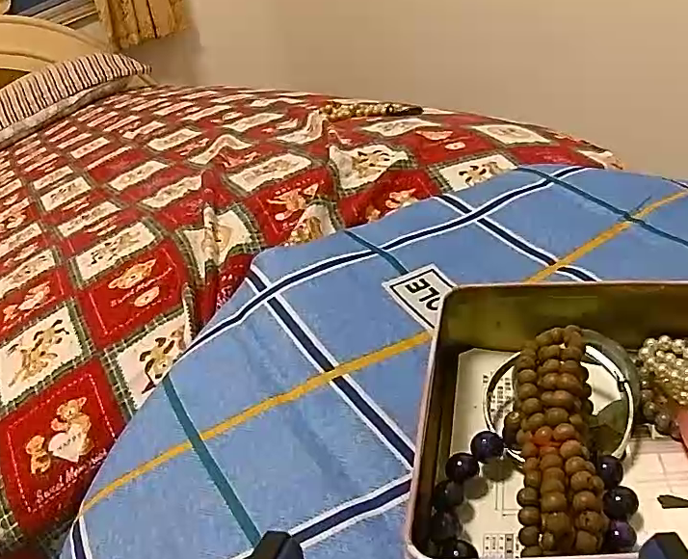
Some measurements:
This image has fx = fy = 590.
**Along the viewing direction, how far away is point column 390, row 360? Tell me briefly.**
Close to 12.1 in.

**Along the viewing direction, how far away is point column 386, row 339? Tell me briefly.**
Close to 12.7 in.

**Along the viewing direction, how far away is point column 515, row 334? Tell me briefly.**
Close to 11.4 in.

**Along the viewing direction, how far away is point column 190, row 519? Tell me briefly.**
Close to 9.6 in.

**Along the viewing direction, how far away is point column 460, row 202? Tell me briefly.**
Close to 16.9 in.

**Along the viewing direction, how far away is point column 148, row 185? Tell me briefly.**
Close to 28.9 in.

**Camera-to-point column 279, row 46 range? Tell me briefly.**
97.0 in, roughly.

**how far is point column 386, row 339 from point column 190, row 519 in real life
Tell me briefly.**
About 5.6 in.

